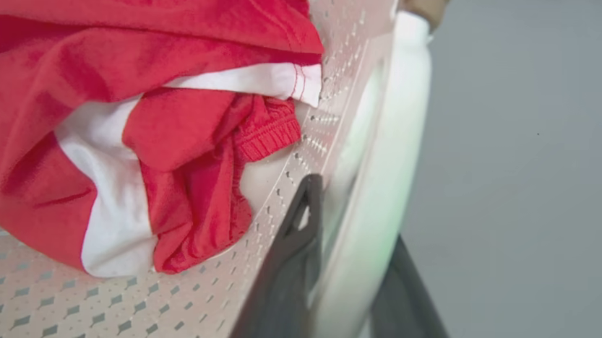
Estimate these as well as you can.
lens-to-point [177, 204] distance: 19cm
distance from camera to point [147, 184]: 19cm
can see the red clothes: yes
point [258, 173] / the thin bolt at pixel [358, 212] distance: no thin bolt in this image
